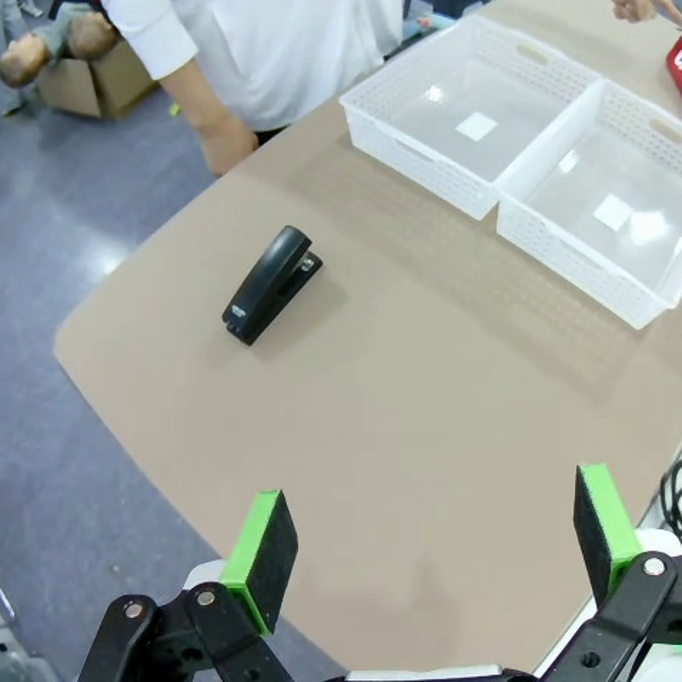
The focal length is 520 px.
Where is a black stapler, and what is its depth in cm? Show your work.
Location: (287, 264)
Opposite edges: (231, 333), (309, 238)
Apparent size = √((309 - 231)² + (333 - 238)²) = 123 px
Actual size ≈ 11.8 cm
Distance from the camera = focal length · actual size / apparent size = 520 · 11.8 / 123 = 49.9 cm
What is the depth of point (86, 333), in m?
0.516
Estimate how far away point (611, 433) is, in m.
0.467
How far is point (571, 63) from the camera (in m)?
0.596
